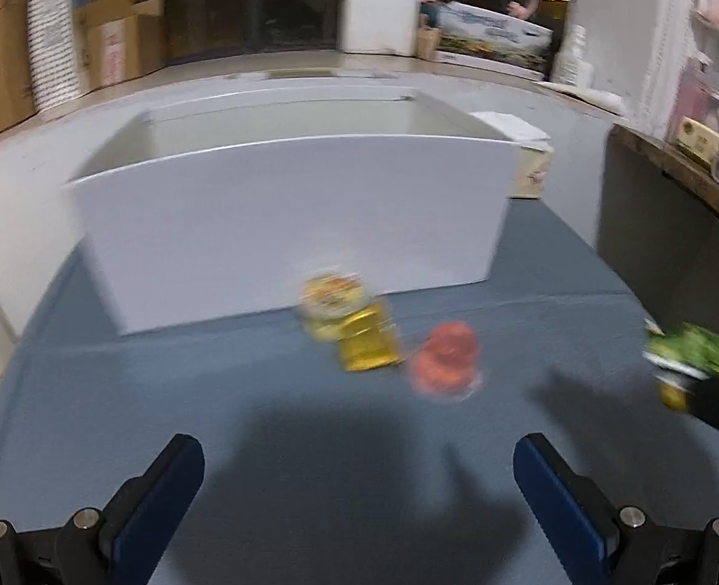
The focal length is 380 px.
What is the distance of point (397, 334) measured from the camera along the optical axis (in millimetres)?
245

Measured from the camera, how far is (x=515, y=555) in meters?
0.135

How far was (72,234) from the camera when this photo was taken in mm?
469

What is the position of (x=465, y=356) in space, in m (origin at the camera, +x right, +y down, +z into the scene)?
(0.058, 0.034, 0.198)

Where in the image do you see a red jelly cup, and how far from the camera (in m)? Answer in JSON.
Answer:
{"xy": [444, 360], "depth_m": 0.200}

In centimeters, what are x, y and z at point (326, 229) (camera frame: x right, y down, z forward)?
(-2.0, -3.9, 22.6)

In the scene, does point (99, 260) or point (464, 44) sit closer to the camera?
point (99, 260)

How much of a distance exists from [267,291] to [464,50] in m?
0.770

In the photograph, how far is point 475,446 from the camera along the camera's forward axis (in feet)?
0.602

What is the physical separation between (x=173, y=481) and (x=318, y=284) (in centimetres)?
16.6

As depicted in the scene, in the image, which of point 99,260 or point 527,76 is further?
point 527,76

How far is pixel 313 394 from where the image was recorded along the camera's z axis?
8.08 inches

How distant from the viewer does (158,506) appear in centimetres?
7.0

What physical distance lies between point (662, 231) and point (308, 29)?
1075 millimetres

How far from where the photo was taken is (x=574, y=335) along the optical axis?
25.4 centimetres

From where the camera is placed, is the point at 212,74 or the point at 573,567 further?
the point at 212,74

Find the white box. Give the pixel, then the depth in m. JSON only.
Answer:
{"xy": [295, 223], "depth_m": 0.217}

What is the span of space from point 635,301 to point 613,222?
1.753ft

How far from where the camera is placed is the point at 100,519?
0.057 metres
